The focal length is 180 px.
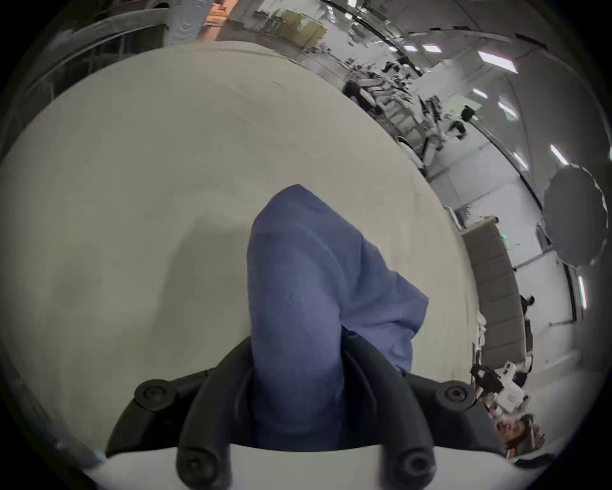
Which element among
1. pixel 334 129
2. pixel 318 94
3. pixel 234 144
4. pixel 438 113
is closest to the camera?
pixel 234 144

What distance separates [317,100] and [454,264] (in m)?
0.78

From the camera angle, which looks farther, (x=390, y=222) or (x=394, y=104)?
(x=394, y=104)

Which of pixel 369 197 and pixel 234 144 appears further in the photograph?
pixel 369 197

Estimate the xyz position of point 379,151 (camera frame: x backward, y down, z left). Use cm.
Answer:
(-48.2, -29.0, -22.4)

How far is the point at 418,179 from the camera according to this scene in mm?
730

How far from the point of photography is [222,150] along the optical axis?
167 millimetres

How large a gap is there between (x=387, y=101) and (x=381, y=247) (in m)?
5.16

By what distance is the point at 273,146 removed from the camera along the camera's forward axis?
20.9 cm

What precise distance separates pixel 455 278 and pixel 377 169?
529 mm

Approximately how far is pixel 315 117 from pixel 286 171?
8.95 inches

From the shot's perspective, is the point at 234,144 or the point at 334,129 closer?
the point at 234,144

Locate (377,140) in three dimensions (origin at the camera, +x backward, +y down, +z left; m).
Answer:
(-0.550, -0.380, -0.256)

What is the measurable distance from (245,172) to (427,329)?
14.84 inches

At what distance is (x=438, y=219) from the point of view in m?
0.67

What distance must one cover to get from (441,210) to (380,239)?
0.97 meters

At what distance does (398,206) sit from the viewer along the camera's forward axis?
0.37m

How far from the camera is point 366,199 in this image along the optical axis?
283 millimetres

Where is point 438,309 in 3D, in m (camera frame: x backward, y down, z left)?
(-0.322, 0.144, -0.299)

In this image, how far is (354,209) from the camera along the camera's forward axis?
249 mm

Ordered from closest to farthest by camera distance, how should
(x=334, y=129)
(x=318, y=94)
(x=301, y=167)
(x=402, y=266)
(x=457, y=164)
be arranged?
(x=301, y=167) < (x=402, y=266) < (x=334, y=129) < (x=318, y=94) < (x=457, y=164)

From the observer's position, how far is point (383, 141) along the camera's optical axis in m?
0.60

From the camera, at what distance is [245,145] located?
0.610 feet
